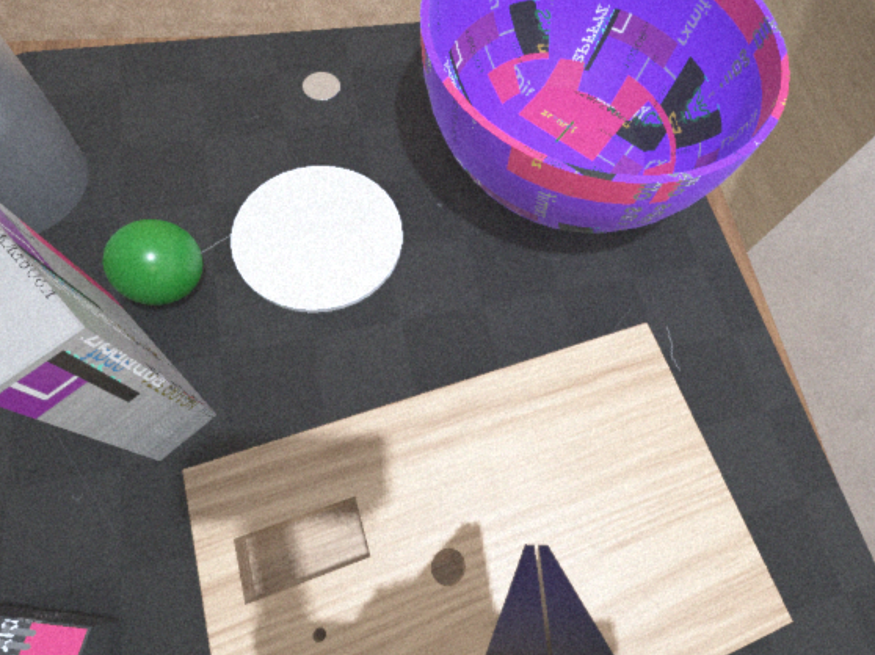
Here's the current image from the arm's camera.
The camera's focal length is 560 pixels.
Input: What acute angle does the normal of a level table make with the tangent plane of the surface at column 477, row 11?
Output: 17 degrees
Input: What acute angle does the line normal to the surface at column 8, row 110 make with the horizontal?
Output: 2 degrees
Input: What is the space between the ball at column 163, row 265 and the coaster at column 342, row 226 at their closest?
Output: 1.5 cm
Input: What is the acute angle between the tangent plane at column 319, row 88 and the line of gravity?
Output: 90 degrees
